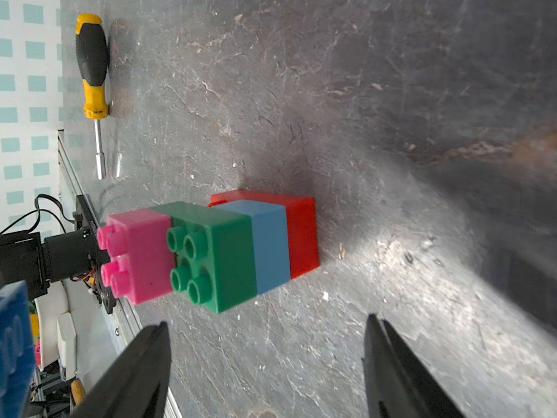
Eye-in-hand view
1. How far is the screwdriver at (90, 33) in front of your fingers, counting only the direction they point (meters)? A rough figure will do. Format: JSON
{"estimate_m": 0.31}
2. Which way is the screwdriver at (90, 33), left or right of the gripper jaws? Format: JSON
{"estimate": "left"}
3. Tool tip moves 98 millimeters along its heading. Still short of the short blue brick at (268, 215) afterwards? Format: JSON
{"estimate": false}
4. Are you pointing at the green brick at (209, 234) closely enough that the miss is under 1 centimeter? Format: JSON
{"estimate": false}
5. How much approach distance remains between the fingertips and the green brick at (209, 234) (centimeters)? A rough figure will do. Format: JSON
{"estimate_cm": 4}
